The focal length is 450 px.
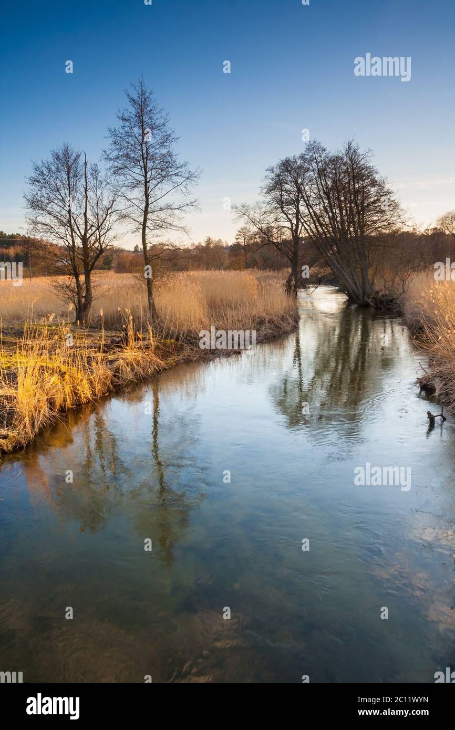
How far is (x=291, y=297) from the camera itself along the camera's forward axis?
18969 millimetres

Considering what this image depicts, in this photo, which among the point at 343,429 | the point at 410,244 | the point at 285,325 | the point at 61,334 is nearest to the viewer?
the point at 343,429

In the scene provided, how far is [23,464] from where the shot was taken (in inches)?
213

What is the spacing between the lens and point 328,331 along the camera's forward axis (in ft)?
50.9

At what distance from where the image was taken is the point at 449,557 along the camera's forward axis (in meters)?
3.51

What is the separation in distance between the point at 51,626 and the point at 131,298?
11147 mm

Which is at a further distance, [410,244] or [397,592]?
[410,244]

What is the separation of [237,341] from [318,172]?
14400 millimetres

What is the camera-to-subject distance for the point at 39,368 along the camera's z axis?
7.16 m

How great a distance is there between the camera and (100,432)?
6.42m

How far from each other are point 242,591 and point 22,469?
10.7ft

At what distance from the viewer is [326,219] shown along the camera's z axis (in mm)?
24141

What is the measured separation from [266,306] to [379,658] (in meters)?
13.9

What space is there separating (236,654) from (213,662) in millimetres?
148

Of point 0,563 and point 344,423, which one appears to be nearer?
point 0,563

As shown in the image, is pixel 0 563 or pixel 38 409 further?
pixel 38 409

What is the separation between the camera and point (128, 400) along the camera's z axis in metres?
7.98

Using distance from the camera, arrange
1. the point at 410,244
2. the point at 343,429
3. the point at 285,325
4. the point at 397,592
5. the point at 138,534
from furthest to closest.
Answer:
the point at 410,244, the point at 285,325, the point at 343,429, the point at 138,534, the point at 397,592

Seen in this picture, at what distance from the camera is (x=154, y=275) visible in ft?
38.4

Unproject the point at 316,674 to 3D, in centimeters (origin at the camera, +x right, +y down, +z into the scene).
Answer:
(51, 179, 258)

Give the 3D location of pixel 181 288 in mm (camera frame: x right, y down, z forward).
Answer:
(-1436, -2404, 13930)

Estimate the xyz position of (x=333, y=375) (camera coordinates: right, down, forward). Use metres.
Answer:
(2.28, 0.22, 9.55)

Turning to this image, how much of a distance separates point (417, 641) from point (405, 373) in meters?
7.23
